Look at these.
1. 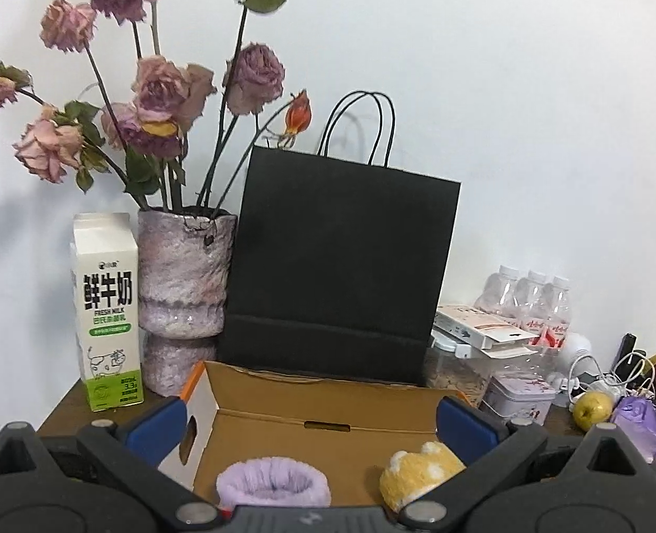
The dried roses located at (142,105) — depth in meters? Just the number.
0.297
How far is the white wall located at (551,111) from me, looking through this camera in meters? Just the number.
0.554
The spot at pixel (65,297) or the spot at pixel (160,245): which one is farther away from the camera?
spot at pixel (65,297)
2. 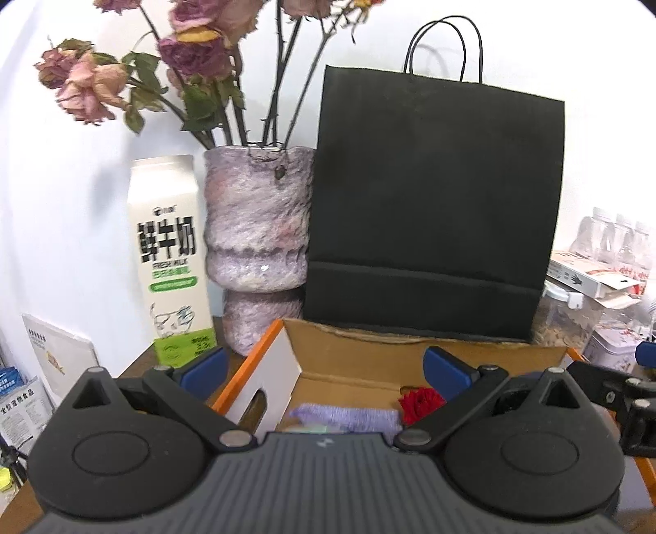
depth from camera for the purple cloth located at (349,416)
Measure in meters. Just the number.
0.268
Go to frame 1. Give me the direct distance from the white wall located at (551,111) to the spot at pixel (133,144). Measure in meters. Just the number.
0.626
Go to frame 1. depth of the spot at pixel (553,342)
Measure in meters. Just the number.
0.582
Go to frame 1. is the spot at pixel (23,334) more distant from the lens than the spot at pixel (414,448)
Yes
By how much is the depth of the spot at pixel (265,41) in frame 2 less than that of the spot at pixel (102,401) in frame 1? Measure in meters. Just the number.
0.066
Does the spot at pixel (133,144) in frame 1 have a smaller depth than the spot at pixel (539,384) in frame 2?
No
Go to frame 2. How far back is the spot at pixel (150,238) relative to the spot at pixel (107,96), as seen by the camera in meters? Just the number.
0.081
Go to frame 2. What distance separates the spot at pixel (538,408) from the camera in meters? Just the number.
0.060
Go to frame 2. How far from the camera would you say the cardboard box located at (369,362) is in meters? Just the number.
0.301
